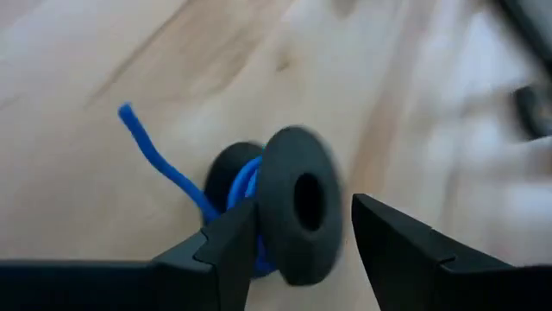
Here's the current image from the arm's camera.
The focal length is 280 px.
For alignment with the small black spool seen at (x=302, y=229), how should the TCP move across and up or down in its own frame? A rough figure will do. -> Jog 1 mm to the left and 8 mm down.
